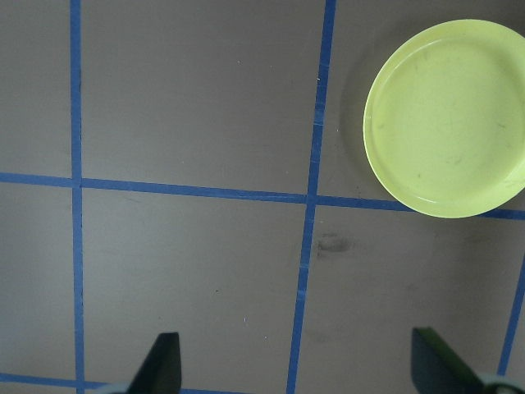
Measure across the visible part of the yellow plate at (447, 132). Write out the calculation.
Physical span ≈ 18.3 cm
Opposite edges: (443, 23), (443, 217)
Span in the image = 217 - 23 = 194 px
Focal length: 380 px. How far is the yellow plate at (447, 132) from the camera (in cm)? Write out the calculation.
Depth = focal length × physical span / span in the image = 380 × 18.3 / 194 = 35.8 cm
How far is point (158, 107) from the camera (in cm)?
37.6
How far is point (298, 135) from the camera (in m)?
0.380
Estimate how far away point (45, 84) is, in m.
0.373
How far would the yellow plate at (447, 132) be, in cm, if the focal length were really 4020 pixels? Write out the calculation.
Depth = focal length × physical span / span in the image = 4020 × 18.3 / 194 = 379.2 cm
